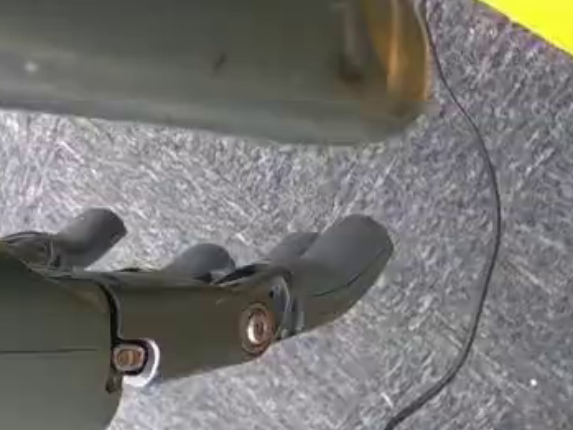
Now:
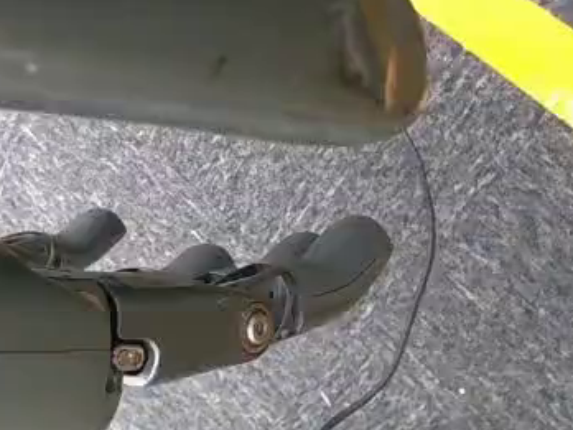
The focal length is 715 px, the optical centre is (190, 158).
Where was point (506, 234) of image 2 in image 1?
[570, 212]
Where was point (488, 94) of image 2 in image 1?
[539, 65]
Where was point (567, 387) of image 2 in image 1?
out of view
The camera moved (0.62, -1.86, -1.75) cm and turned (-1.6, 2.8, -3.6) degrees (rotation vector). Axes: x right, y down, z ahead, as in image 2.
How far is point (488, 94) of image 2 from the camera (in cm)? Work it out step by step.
Same point in image 1: (539, 65)
Lens distortion: small
With the camera's turn undone = (539, 65) rotated by (1.6, -2.8, 3.6) degrees = (503, 68)
Parallax in y = 68 - 94 = -26 px
Pixels from centre = 68 - 158 = -90 px
Depth = (focal length * move down - pixels from centre * move ahead) / parallax = (715 * (-1.86) - (-90) * (-1.75)) / (-26) = (-1329.9 - 157.5) / (-26) = -1487.4 / (-26) = 57.2 cm
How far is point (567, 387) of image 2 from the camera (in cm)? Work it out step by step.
Same point in image 1: out of view, so can't triangulate
Estimated depth ~ 60.3 cm
